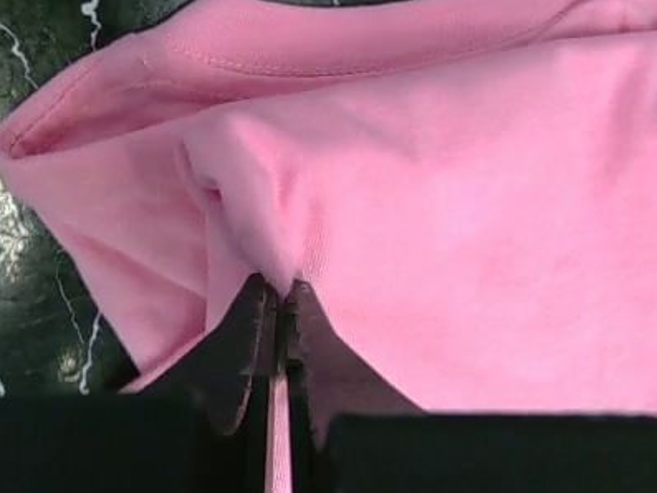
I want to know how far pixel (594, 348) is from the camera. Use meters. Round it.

Around 0.20 metres.

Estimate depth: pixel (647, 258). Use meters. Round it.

Around 0.19 metres.

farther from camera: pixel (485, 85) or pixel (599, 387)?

Pixel (599, 387).

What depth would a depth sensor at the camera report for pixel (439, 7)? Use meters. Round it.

Around 0.16 metres.

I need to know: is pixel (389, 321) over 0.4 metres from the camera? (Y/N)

N.

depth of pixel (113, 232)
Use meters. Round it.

Around 0.15 metres.

